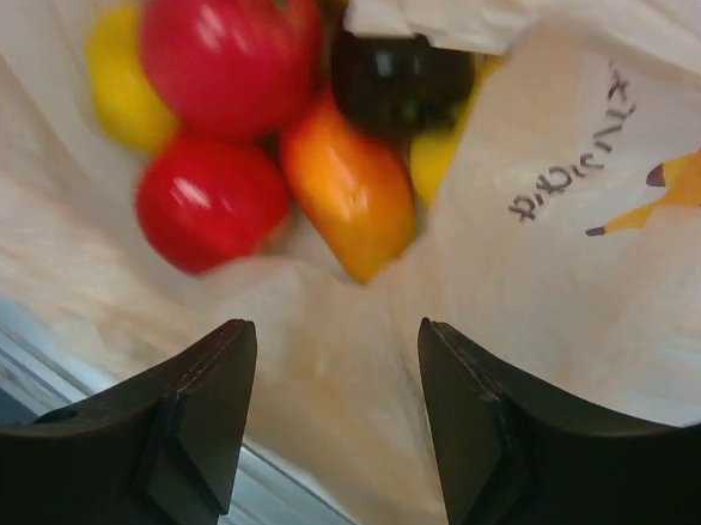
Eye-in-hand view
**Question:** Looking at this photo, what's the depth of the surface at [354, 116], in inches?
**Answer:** Close to 8.5 in.

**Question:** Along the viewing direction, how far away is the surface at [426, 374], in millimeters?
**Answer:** Estimated at 141 mm.

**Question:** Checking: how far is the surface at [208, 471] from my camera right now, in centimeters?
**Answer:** I'd estimate 9.9 cm.

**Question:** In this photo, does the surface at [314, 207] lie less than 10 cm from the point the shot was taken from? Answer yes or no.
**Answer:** No.

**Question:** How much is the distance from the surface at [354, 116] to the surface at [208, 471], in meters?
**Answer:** Around 0.164 m, point to point.

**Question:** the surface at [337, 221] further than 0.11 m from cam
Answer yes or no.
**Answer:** Yes.

